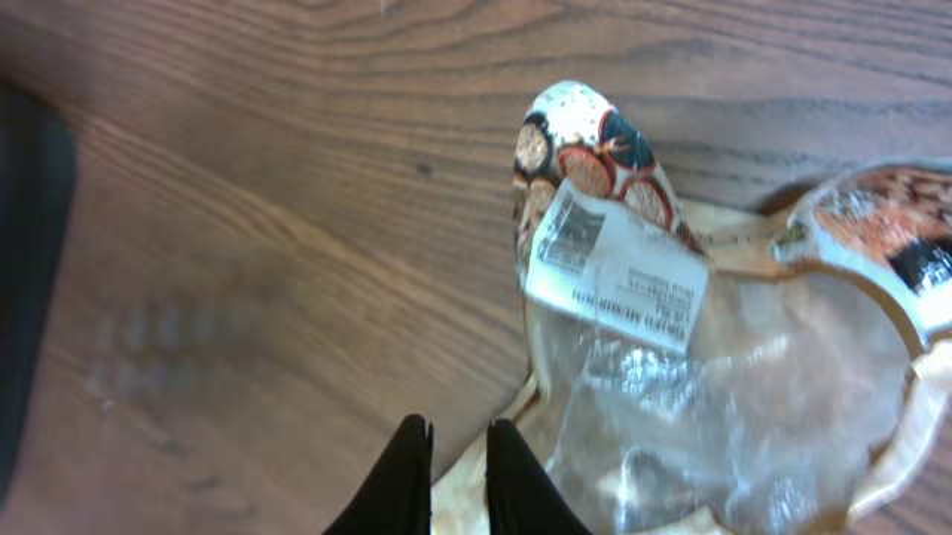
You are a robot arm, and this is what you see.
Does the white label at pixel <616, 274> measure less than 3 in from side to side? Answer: yes
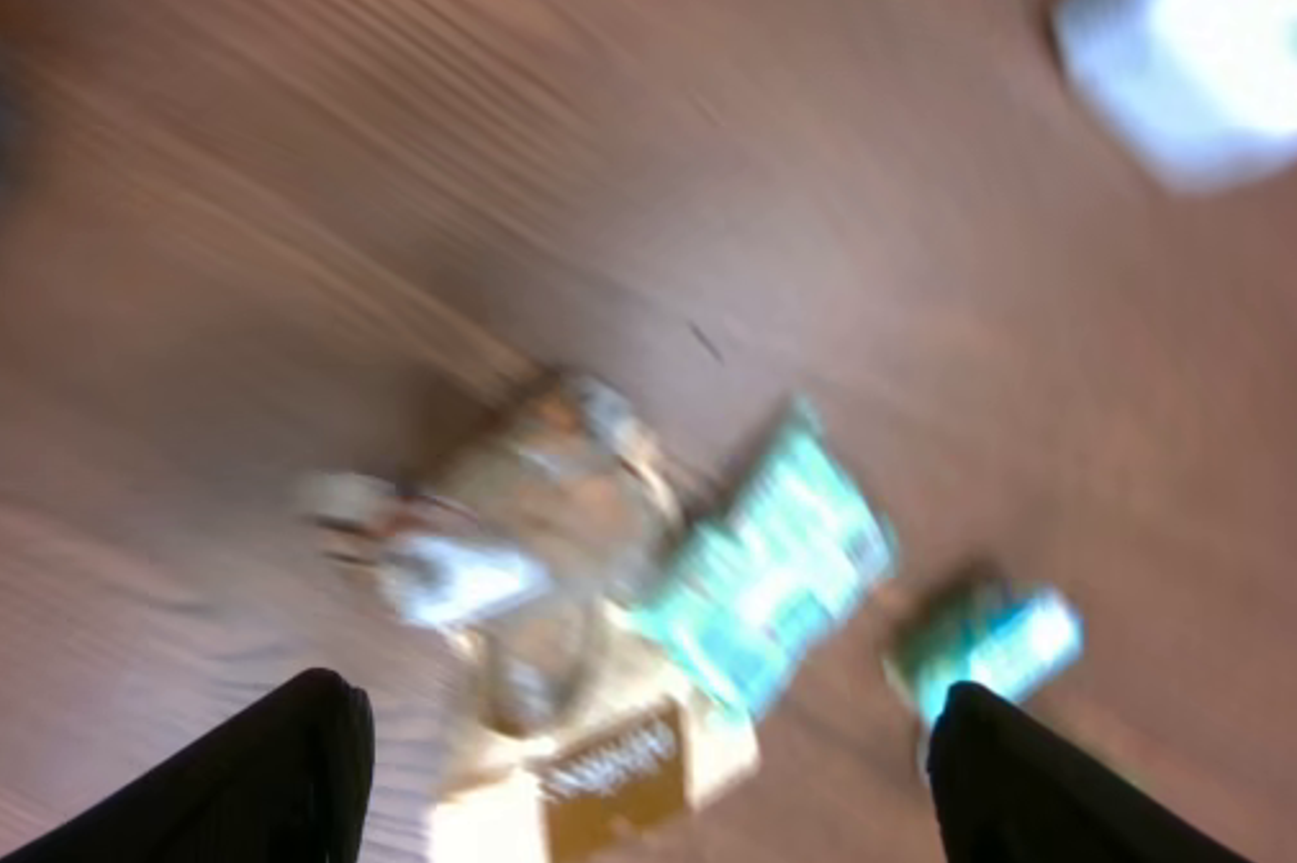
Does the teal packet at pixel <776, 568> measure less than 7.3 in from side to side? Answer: yes
